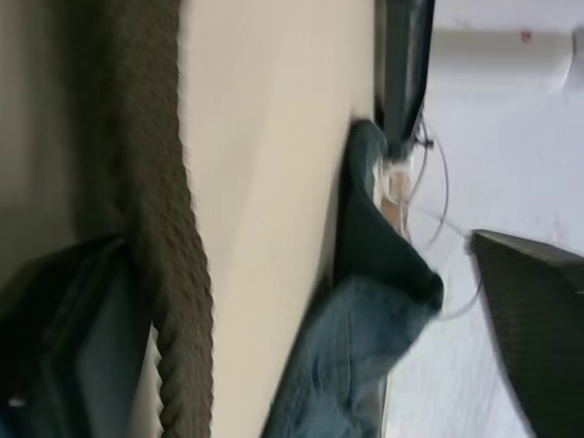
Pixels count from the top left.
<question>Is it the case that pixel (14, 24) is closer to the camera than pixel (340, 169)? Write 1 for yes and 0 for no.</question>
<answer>1</answer>
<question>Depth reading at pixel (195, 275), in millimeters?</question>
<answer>85 mm</answer>
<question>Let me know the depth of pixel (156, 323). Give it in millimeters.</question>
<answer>80 mm</answer>
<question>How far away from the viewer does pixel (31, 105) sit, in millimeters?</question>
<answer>73 mm</answer>
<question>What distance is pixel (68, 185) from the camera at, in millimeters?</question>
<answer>79 mm</answer>
